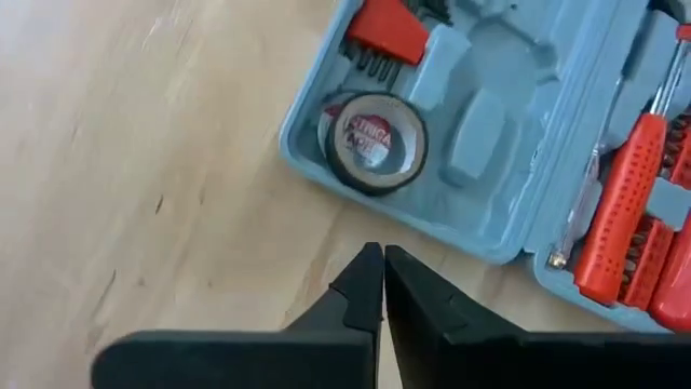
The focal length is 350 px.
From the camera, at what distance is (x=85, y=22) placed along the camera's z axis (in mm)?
148

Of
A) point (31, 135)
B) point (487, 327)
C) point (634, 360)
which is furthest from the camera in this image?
point (31, 135)

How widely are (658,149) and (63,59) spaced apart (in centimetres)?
29.0

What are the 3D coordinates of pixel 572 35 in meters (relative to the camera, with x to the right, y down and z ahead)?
(0.117, -0.085, 0.181)

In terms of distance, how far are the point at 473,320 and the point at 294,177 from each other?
0.394 feet

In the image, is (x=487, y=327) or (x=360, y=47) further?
(x=360, y=47)

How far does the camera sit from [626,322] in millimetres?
192

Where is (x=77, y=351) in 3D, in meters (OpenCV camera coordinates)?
(-0.115, 0.065, 0.147)

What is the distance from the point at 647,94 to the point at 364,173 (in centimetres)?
16.8

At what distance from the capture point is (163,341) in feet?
0.115

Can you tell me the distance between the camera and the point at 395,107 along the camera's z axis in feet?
0.509

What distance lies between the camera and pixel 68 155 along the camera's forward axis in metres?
0.146

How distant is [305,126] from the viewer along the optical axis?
0.152 meters

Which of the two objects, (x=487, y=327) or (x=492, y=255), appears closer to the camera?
(x=487, y=327)

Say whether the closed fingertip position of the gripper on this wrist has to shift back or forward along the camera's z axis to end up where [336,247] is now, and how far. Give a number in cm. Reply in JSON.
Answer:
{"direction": "forward", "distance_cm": 6.1}

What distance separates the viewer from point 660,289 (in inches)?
7.56

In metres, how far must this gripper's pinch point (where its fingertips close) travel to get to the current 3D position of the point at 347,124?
0.067

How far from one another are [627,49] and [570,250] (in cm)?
11.0

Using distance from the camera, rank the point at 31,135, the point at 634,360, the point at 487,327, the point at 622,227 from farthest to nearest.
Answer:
the point at 622,227
the point at 31,135
the point at 487,327
the point at 634,360

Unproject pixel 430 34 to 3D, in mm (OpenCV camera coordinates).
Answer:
(39, -79, 167)

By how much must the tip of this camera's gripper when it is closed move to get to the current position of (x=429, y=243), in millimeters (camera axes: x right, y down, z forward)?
(32, 5, 72)

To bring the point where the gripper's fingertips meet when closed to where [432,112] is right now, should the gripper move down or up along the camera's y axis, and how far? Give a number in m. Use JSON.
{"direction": "up", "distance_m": 0.060}

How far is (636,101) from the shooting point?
187 millimetres

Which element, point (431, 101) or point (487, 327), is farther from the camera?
point (431, 101)

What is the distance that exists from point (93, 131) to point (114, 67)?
2.9 cm

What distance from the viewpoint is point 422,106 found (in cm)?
16.1

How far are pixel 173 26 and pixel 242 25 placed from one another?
30mm
